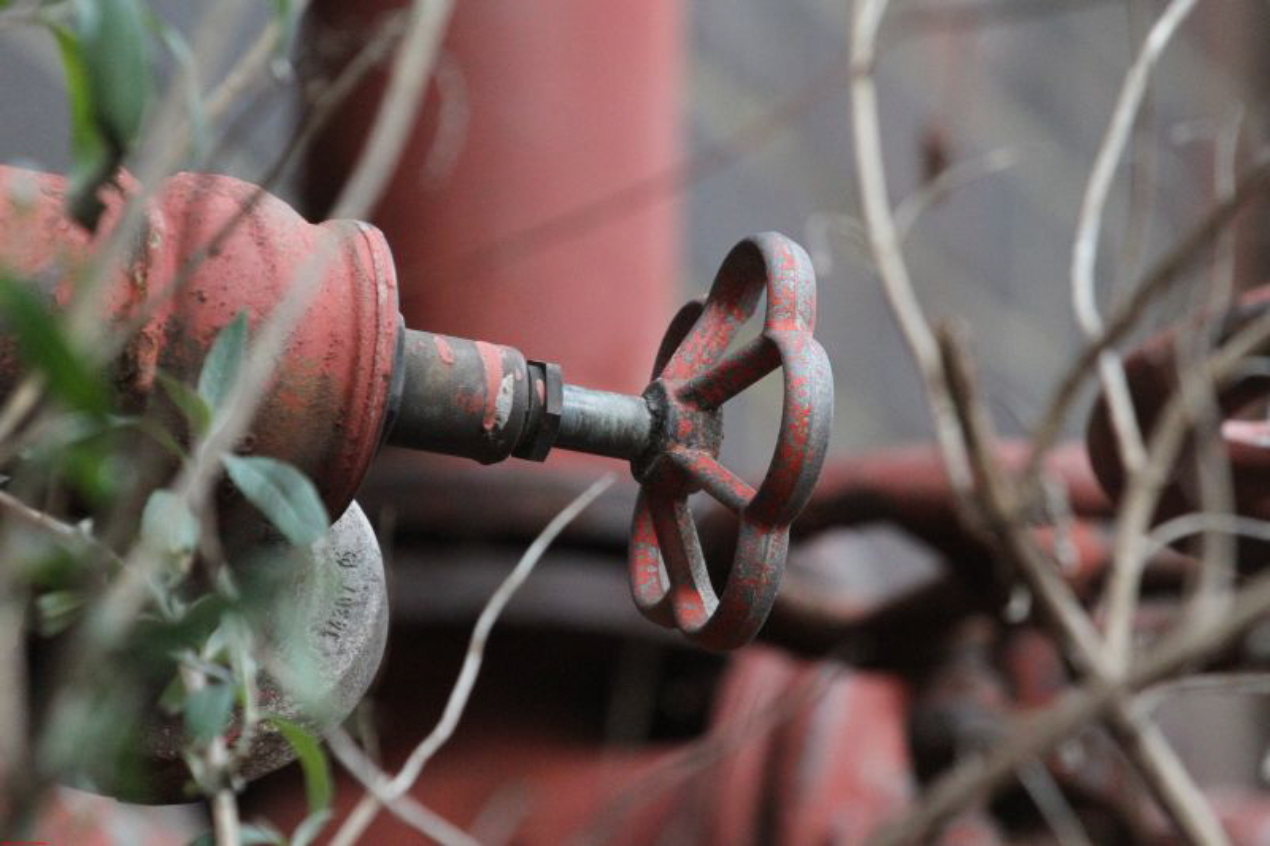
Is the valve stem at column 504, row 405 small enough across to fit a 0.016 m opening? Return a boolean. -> False
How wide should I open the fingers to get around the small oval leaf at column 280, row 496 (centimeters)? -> 1.4 cm
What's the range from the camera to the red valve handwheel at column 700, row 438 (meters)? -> 0.780 m
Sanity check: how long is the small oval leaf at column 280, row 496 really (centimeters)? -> 3.1 cm
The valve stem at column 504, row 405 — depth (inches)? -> 30.8 in
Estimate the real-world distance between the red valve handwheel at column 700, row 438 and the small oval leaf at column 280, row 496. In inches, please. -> 5.1 in
